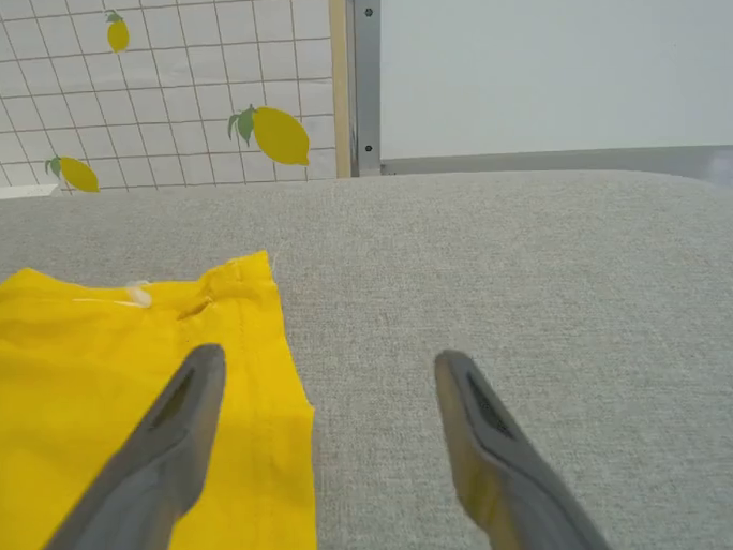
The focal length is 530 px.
Which object, the point at (653, 13) or the point at (15, 223), has more distance to the camera? Tell me briefly.

It would be the point at (653, 13).

What is the distance between the point at (568, 204) and the point at (401, 190), measured point to point (centimeters)? Tell me briefly.

Approximately 9.2 centimeters.

Estimate the distance from the camera to the point at (401, 190). Measure in centimeters. Tell me briefly.

32.5 centimeters, roughly.

